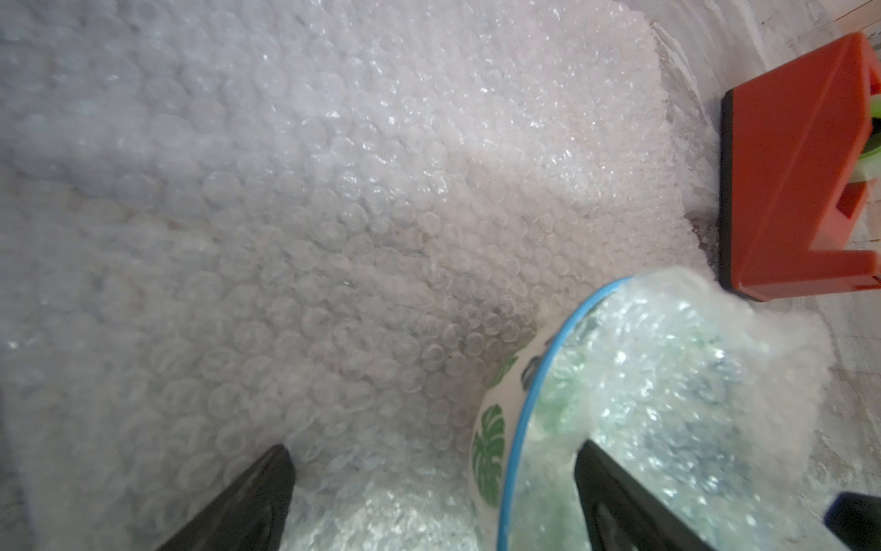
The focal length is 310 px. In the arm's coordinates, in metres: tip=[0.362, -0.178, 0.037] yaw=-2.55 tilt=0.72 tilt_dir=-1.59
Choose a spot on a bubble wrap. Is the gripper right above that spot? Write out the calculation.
Bubble wrap: pixel (310, 193)
Spot straight below the gripper: (405, 432)
Gap right in the picture ≈ -0.037 m
Gap up in the picture ≈ 0.080 m
Picture right, in the arm's axes = (cos(yaw), sin(yaw)) = (cos(-2.55), sin(-2.55)) = (-0.830, -0.558)
Picture up, in the arm's axes = (-sin(yaw), cos(yaw)) = (0.558, -0.830)
Move = gap right * picture right + gap up * picture up = -0.037 * (-0.830, -0.558) + 0.080 * (0.558, -0.830) = (0.075, -0.046) m
Goal = tip + move = (0.362, -0.178) + (0.075, -0.046) = (0.437, -0.224) m
Distance to move = sqrt(0.075^2 + (-0.046)^2) = 0.088 m
Lined up (within 0.02 m)? 0.088 >= 0.02, so no
